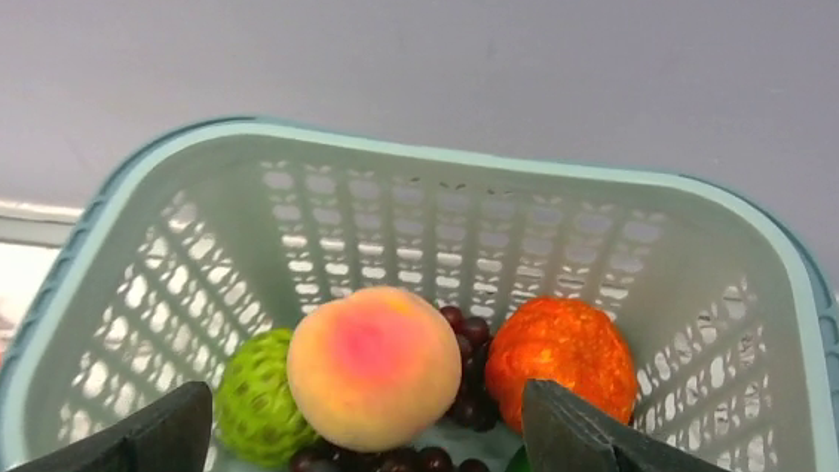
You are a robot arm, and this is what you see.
The estimated depth of the peach located at (x=376, y=367) from the camera is 260 mm.
In reality, the peach located at (x=376, y=367) is 80 mm wide.
